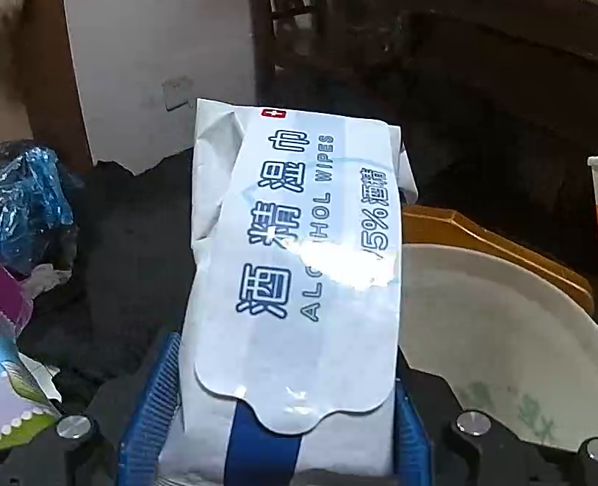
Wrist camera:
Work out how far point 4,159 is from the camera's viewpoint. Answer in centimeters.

Close to 98.9 cm.

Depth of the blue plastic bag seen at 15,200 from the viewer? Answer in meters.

The camera is 0.840 m from the blue plastic bag seen at 15,200.

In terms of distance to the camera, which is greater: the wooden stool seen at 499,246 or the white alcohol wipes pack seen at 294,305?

The wooden stool, I'd say.

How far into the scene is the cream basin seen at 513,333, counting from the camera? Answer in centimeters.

About 32.7 cm.

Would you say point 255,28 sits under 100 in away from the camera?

Yes

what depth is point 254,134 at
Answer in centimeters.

About 11.9 cm.

